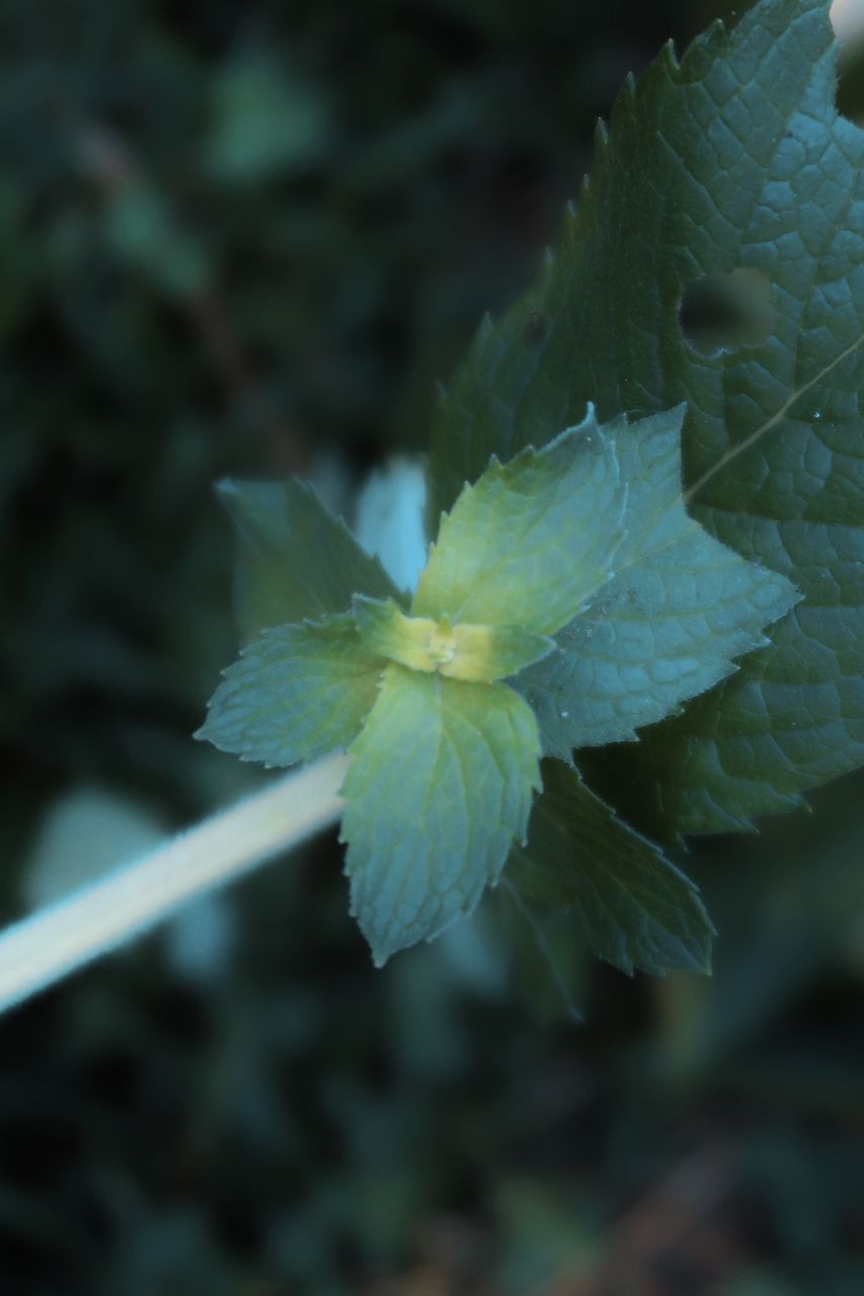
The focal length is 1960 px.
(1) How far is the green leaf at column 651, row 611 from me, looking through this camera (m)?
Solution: 0.160m
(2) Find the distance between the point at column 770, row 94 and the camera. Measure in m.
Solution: 0.156m
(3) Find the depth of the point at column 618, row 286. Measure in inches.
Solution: 6.5in
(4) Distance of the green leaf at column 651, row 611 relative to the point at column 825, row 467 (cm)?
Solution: 1.9cm
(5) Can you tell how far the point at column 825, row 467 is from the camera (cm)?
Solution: 16.1cm
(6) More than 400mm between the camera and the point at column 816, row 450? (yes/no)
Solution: no
